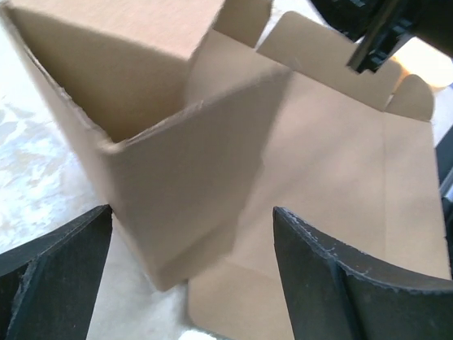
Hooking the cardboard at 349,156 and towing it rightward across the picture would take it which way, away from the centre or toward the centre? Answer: away from the centre
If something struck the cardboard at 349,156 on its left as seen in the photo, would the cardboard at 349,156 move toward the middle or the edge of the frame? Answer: the edge
